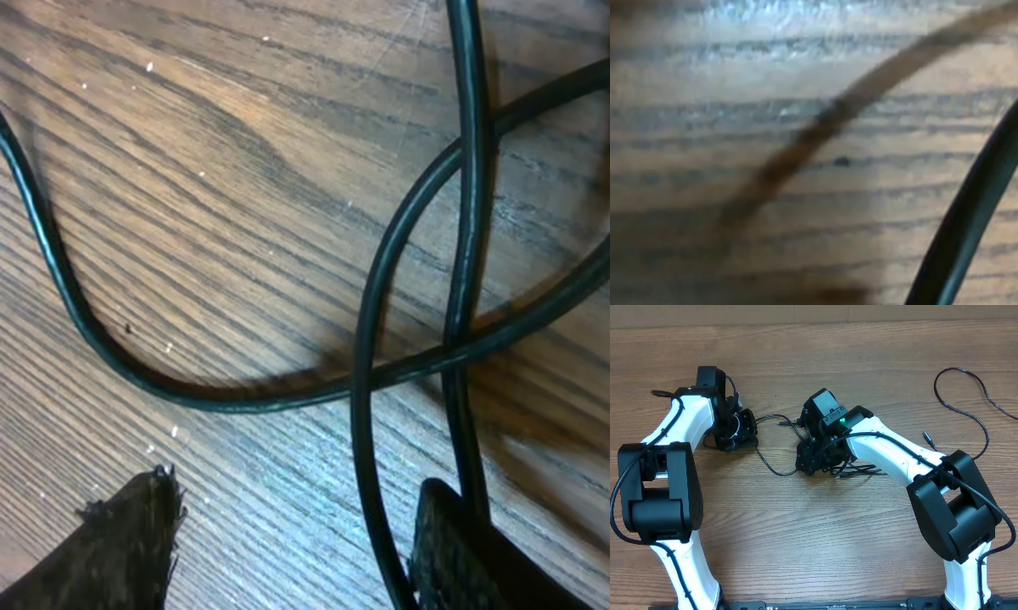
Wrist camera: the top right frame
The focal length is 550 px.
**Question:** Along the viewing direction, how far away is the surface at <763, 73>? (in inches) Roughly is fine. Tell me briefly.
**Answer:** It's 3 inches away.

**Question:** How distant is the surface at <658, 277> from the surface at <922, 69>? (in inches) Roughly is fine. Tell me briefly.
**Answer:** The distance is about 2 inches.

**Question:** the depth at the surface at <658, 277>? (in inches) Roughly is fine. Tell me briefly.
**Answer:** 3 inches or so.

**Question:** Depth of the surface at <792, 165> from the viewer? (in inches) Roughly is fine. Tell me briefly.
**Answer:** 3 inches or so.

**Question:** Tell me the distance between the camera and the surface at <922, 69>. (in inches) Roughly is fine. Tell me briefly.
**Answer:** Roughly 3 inches from the viewpoint.

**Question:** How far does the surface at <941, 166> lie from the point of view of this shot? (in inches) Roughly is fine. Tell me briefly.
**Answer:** Depth: 4 inches.

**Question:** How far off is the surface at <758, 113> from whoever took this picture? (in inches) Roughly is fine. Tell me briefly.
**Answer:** Depth: 3 inches.

